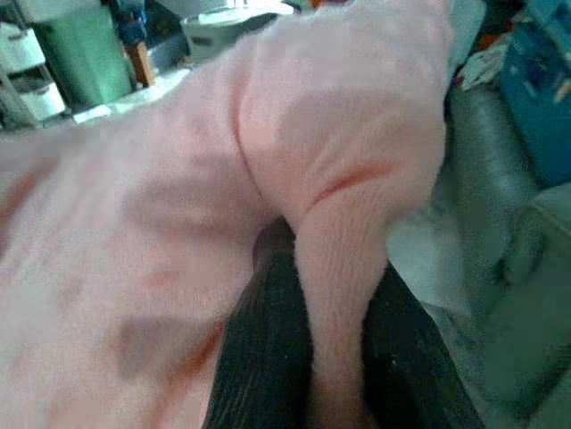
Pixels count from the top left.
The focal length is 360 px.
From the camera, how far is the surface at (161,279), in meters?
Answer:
0.095 m
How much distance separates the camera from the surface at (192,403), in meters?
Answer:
0.081 m
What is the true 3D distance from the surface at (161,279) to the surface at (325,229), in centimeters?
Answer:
5.2 cm
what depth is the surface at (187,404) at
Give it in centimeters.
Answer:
8.1 cm
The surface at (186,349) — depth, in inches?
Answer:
3.3 in
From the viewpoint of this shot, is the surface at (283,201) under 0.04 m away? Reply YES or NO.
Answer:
NO
